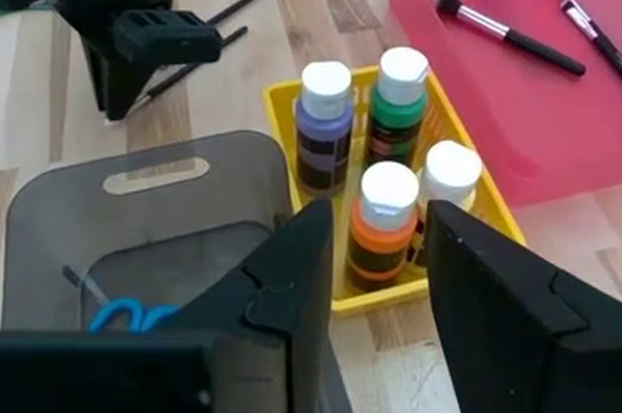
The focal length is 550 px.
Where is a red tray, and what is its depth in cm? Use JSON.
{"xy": [568, 134], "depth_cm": 41.3}
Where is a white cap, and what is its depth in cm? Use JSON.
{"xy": [390, 183], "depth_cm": 25.8}
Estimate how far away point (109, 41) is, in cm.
35.1
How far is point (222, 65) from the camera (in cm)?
44.8
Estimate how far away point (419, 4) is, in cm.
42.3
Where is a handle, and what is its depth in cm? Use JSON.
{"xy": [522, 41], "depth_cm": 45.9}
